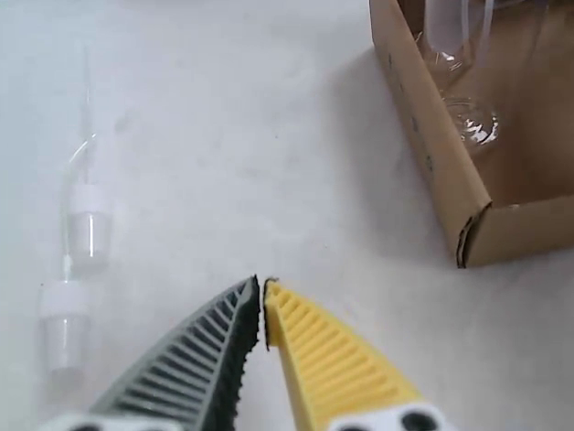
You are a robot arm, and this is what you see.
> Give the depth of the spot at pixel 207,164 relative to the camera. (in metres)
0.282
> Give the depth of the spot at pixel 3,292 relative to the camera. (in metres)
0.261
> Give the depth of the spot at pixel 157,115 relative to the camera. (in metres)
0.314
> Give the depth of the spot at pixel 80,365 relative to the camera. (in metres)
0.234
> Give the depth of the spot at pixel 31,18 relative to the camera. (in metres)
0.421
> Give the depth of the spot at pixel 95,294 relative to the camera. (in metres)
0.244
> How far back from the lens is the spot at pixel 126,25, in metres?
0.381
